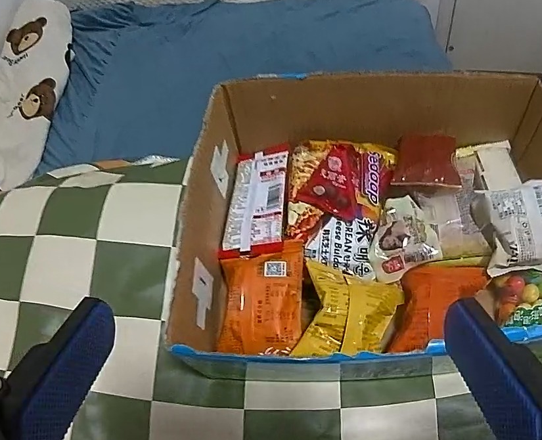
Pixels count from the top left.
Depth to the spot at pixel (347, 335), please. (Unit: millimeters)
281 mm.

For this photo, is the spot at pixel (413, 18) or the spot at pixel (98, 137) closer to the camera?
The spot at pixel (98, 137).

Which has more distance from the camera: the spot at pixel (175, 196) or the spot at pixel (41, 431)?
The spot at pixel (175, 196).

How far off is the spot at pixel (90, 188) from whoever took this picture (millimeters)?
414 mm.

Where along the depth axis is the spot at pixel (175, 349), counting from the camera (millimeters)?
231 mm.

